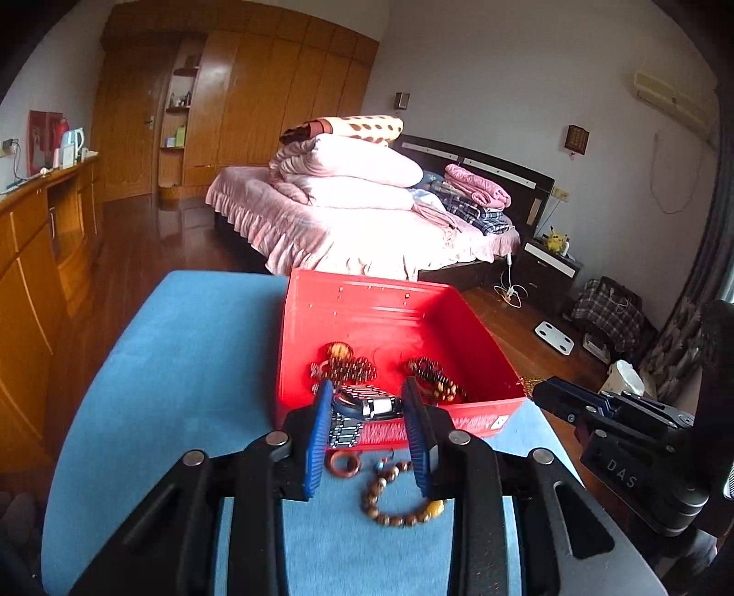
dist the spot at column 442, row 80 to the spot at column 237, row 145 (centimeters)	244.4
closest between the spot at column 338, row 259 and the spot at column 358, row 75	spot at column 338, row 259
distance from camera to the spot at column 237, row 145 (centimeters)	258.1
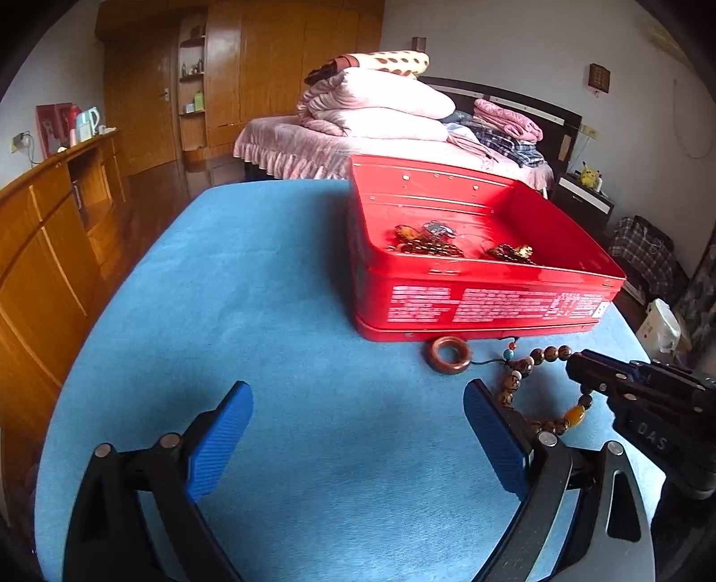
dist the spot at column 399, row 483 to the spot at column 279, row 177 (centimeters)	147.4
closest between the spot at column 399, row 483 and the spot at column 141, row 235	spot at column 399, row 483
distance from camera to the spot at column 358, row 164 (centimeters)	29.9
